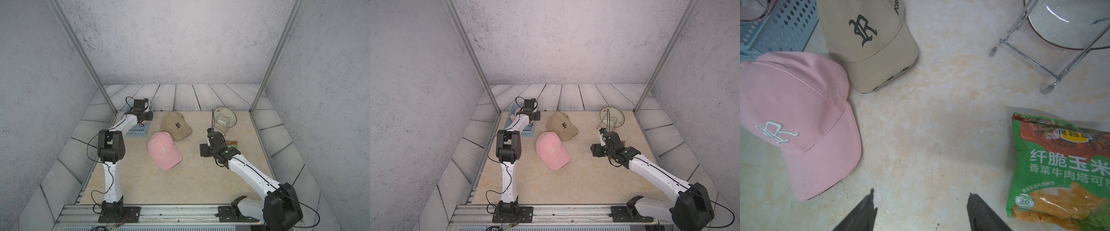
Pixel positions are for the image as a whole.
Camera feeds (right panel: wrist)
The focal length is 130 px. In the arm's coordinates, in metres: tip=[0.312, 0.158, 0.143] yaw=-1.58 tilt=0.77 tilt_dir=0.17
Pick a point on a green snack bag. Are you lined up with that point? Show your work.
Green snack bag: pixel (1060, 170)
Going straight down, the gripper lands at: (936, 179)
Offset right in the image ≈ 0.153 m
Offset up in the image ≈ 0.017 m
Image right, in the arm's axes = (cos(yaw), sin(yaw)) = (cos(-1.58), sin(-1.58)) = (-0.009, -1.000)
Image up, in the arm's axes = (-sin(yaw), cos(yaw)) = (1.000, -0.009)
Move = offset right · image right + offset up · image up = 0.153 · (-0.009, -1.000) + 0.017 · (1.000, -0.009) = (0.016, -0.153) m
Goal = tip + move = (0.312, 0.158) + (0.016, -0.153) = (0.328, 0.005) m
Distance to move = √(0.016² + (-0.153)²) = 0.154 m
Lined up (within 0.02 m)? 0.154 ≥ 0.02, so no
